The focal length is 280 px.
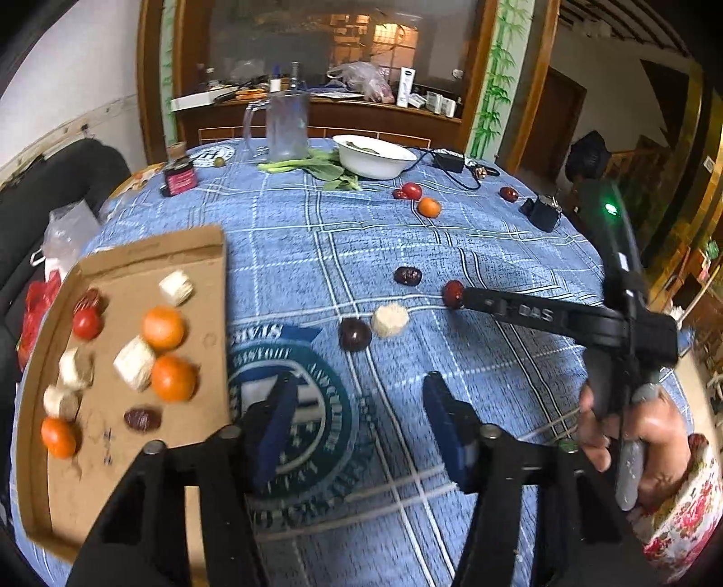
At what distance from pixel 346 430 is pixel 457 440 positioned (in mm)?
110

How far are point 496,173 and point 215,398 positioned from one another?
2.484 ft

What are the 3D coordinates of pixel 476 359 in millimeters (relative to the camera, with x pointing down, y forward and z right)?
(48, 223, 101)

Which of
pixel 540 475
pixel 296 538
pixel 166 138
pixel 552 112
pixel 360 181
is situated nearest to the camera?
pixel 540 475

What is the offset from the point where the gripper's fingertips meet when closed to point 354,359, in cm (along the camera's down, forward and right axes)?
(0.7, 8.1, -0.4)

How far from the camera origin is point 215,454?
0.211 feet

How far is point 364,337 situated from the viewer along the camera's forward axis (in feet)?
0.686

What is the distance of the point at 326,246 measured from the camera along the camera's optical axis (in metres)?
0.300

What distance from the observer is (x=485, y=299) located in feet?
0.660

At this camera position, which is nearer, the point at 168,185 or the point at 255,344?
the point at 255,344

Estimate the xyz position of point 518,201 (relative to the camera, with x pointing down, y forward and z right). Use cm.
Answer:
(-22.6, 50.9, 34.6)

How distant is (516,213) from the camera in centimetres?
46.6

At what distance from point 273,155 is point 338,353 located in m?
0.410

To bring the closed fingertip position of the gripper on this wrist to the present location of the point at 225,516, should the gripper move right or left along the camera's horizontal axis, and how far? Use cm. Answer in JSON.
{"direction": "left", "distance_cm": 3.0}

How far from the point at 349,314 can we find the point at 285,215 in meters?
0.175

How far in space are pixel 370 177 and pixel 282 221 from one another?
0.198 meters

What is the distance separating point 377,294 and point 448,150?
0.619 metres

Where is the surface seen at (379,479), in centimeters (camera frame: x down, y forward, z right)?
(11.0, 14.9, 1.2)

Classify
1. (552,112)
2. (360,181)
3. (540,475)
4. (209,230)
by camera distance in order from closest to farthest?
(540,475)
(209,230)
(360,181)
(552,112)

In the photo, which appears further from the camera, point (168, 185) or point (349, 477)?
point (168, 185)

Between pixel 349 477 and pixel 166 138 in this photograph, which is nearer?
pixel 349 477

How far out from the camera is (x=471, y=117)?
0.818 metres

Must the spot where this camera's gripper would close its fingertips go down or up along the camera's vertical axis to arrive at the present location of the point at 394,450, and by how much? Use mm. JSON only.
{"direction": "down", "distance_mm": 61}

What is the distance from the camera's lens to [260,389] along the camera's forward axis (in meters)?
0.181

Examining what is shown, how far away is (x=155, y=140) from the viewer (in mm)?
949

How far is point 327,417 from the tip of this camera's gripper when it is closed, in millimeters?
66

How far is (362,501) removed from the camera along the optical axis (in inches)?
5.43
